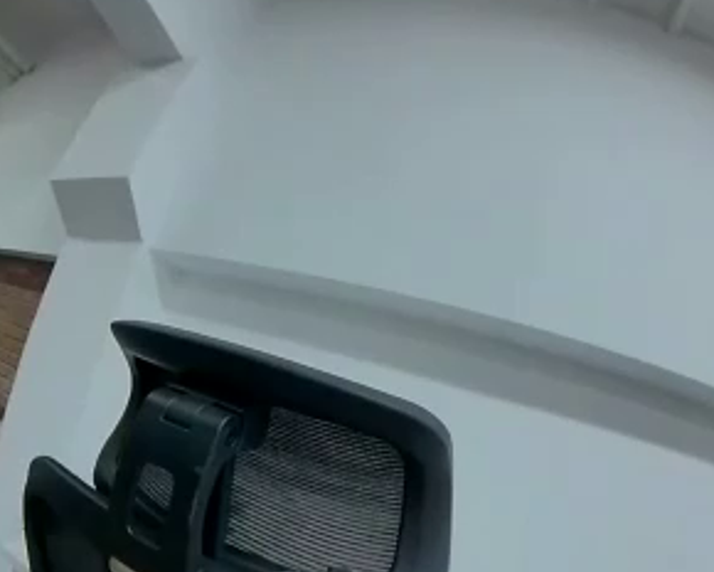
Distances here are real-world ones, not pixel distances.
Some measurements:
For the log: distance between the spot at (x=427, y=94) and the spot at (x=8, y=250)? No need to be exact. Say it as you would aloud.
one hundred eighty-nine centimetres
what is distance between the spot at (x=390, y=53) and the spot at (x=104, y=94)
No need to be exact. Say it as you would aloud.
one hundred eight centimetres
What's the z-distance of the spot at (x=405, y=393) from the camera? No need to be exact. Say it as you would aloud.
one hundred one centimetres
